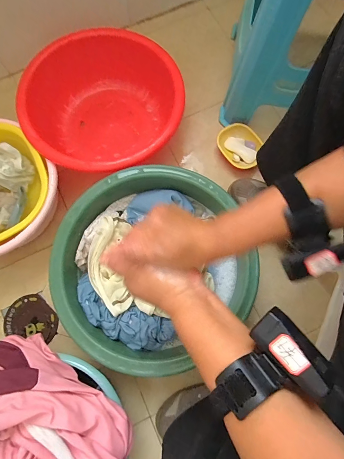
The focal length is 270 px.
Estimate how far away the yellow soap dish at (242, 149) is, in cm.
65.7
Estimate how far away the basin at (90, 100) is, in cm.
63.6
